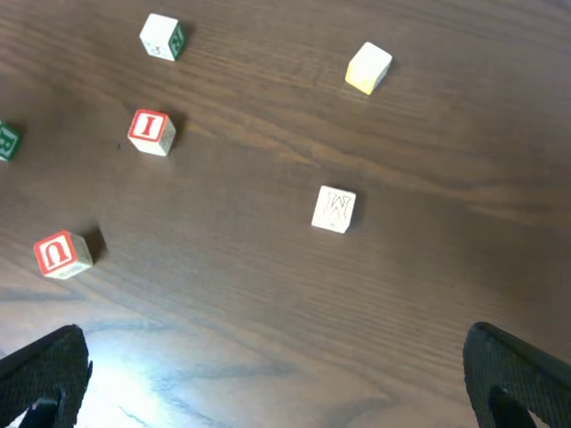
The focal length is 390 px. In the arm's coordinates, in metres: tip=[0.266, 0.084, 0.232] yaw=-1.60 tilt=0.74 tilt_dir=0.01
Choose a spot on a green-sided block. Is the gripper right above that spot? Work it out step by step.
Green-sided block: at (5, 143)
Spot straight below the gripper: (280, 340)
Error right in the image ≈ -0.265 m
Error up in the image ≈ 0.176 m
Image right, in the arm's axes = (cos(yaw), sin(yaw)) = (cos(-1.60), sin(-1.60)) = (-0.029, -1.000)
Image up, in the arm's axes = (-sin(yaw), cos(yaw)) = (1.000, -0.029)
Move = error right × image right + error up × image up = -0.265 × (-0.029, -1.000) + 0.176 × (1.000, -0.029) = (0.184, 0.260) m
Goal = tip + move = (0.266, 0.084) + (0.184, 0.260) = (0.450, 0.344) m
Distance to move = √(0.184² + 0.260²) = 0.319 m
Lined up (within 0.02 m)? 0.319 ≥ 0.02, so no
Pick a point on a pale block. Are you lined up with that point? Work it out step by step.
Pale block: at (336, 202)
Spot straight below the gripper: (280, 340)
Error right in the image ≈ 0.046 m
Error up in the image ≈ 0.111 m
Image right, in the arm's axes = (cos(yaw), sin(yaw)) = (cos(-1.60), sin(-1.60)) = (-0.029, -1.000)
Image up, in the arm's axes = (-sin(yaw), cos(yaw)) = (1.000, -0.029)
Move = error right × image right + error up × image up = 0.046 × (-0.029, -1.000) + 0.111 × (1.000, -0.029) = (0.110, -0.049) m
Goal = tip + move = (0.266, 0.084) + (0.110, -0.049) = (0.376, 0.035) m
Distance to move = √(0.110² + (-0.049)²) = 0.120 m
Lined up (within 0.02 m)? 0.120 ≥ 0.02, so no
